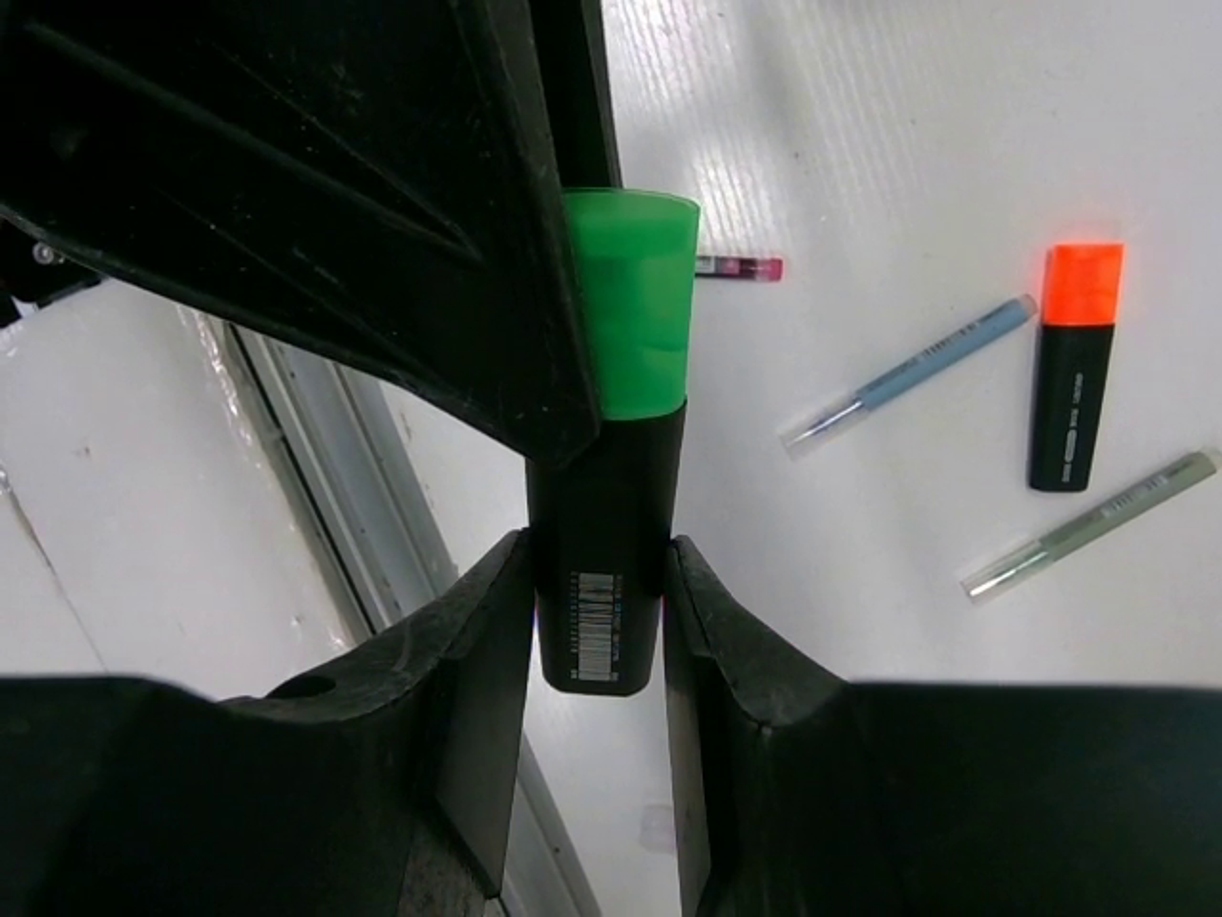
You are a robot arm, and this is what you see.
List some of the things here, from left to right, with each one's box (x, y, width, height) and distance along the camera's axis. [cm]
- pink pen: [695, 256, 88, 27], 32.2 cm
- blue pen: [781, 296, 256, 161], 31.2 cm
- grey-green pen: [962, 449, 260, 155], 32.1 cm
- orange and black highlighter: [1029, 243, 96, 250], 30.1 cm

